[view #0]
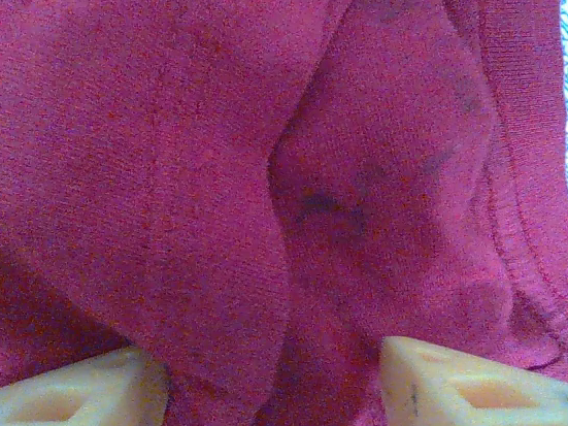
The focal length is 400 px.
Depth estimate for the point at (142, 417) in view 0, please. Approx. 3.1 inches
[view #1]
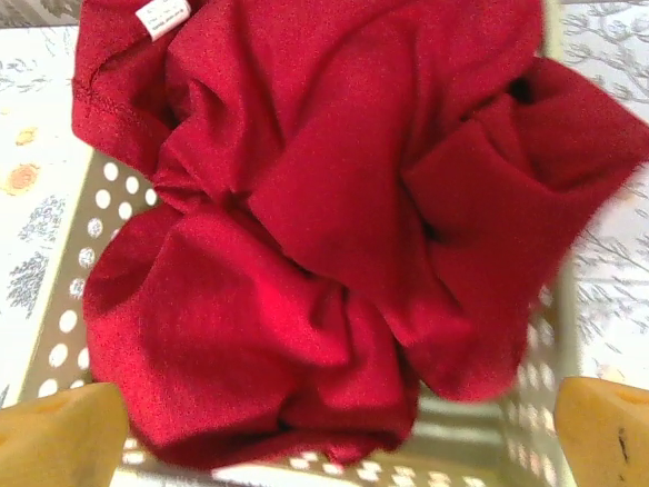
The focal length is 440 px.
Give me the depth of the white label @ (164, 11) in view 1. Approx. 8.9 inches
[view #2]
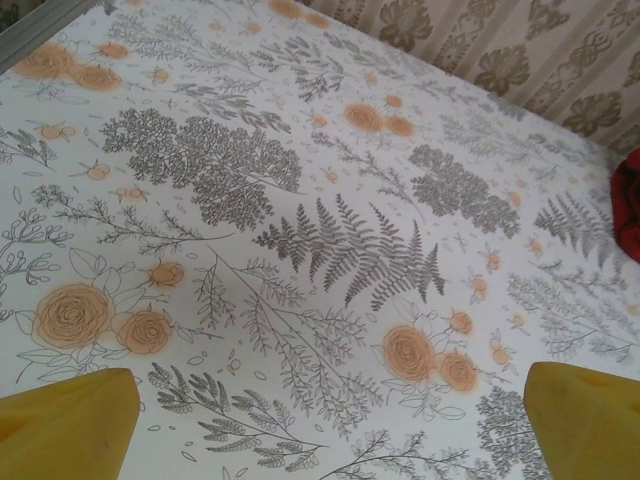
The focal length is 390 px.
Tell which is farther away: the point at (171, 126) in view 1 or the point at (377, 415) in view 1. The point at (171, 126) in view 1
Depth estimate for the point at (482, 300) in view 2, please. Approx. 12.8 inches
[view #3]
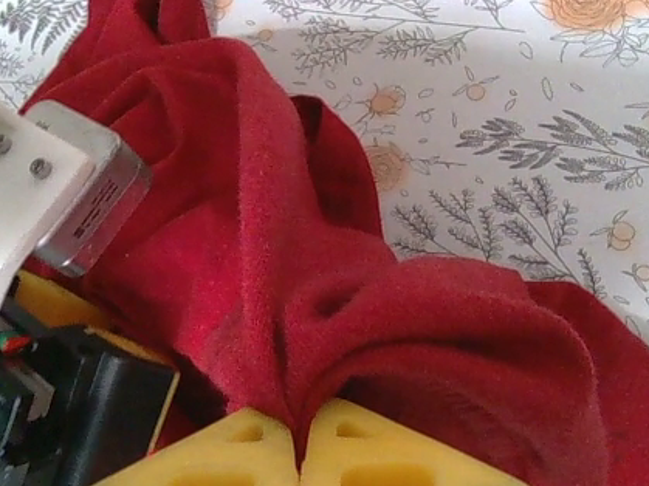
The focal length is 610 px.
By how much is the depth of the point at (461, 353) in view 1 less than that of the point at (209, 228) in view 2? 4.4 inches
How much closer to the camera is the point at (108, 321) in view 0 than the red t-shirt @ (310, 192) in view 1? 3.9 inches
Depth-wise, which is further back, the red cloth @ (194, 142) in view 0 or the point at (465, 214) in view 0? The point at (465, 214) in view 0
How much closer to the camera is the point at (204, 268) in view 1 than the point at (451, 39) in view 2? 11.7 inches
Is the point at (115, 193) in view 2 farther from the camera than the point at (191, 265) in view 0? Yes
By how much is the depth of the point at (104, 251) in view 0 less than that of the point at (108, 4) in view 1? 5.6 inches
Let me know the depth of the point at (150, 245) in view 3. Approx. 9.0 inches
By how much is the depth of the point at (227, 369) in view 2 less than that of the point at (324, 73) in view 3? 4.3 inches
